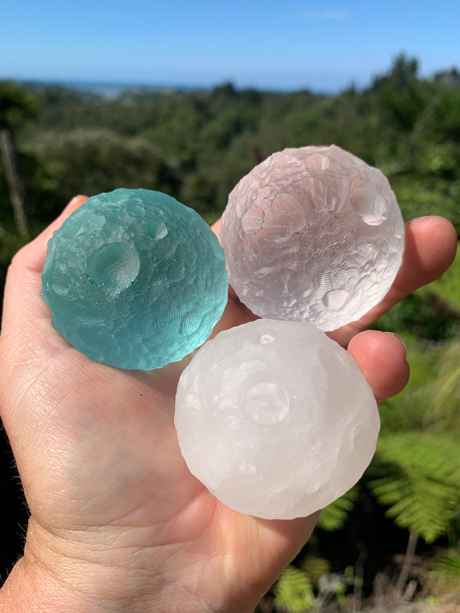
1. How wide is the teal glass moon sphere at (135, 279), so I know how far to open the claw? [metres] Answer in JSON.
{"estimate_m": 0.050}
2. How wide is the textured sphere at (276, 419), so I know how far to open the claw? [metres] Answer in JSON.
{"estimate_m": 0.051}
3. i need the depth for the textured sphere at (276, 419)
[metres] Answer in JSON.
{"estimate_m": 0.136}
